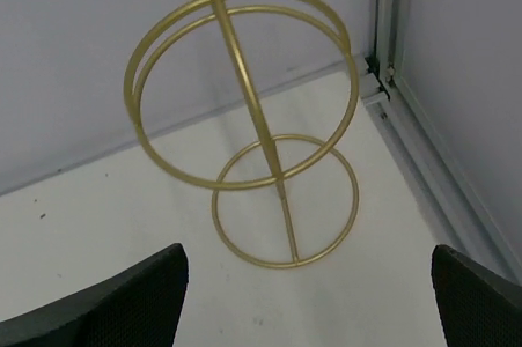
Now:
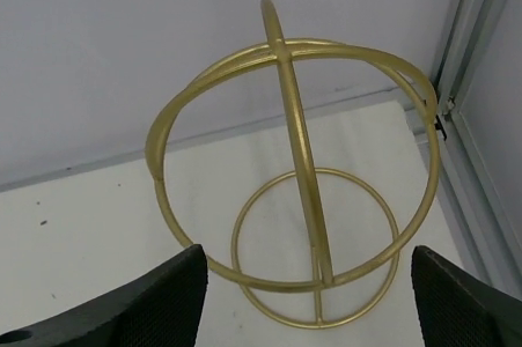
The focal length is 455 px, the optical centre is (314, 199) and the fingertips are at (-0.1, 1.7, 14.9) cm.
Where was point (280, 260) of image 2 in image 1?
[256, 217]
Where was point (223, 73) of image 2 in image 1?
[170, 20]
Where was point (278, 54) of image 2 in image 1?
out of view
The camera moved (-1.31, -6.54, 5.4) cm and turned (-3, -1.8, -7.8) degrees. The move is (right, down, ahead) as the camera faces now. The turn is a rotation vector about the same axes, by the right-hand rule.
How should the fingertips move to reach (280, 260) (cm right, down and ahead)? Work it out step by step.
Same point in image 1: (256, 217)
Lens distortion: small
Without the rotation = (256, 217) rotated by (3, 1.8, 7.8) degrees = (270, 186)
Parallax in y = 186 - 260 = -74 px
Pixels from centre = 186 - 199 = -13 px
Depth = (focal length × move down - pixels from centre × move ahead) / parallax = (455 × (-6.54) - (-13) × 5.4) / (-74) = (-2975.7 - (-70.2)) / (-74) = -2905.5 / (-74) = 39.3 cm
Right of the camera = (x - centre x) × depth / focal length = (280 - 314) × 39.3 / 455 = -2.9 cm
Down from the camera = (y - centre y) × depth / focal length = (260 - 199) × 39.3 / 455 = 5.3 cm
Offset = (right, down, depth) - fingertips = (-2.9, 5.3, 39.3) - (-0.1, 1.7, 14.9) = (-2.8, 3.6, 24.4) cm
Between the fingers? no
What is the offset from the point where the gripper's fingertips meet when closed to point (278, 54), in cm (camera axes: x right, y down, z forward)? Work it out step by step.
Same point in image 1: out of view, so can't triangulate
Depth by eye ≈ 16.2 cm
Right of the camera = (x - centre x) × depth / focal length = (278 - 314) × 16.2 / 455 = -1.3 cm
Down from the camera = (y - centre y) × depth / focal length = (54 - 199) × 16.2 / 455 = -5.2 cm
Offset = (right, down, depth) - fingertips = (-1.3, -5.2, 16.2) - (-0.1, 1.7, 14.9) = (-1.2, -6.9, 1.3) cm
Between the fingers? no
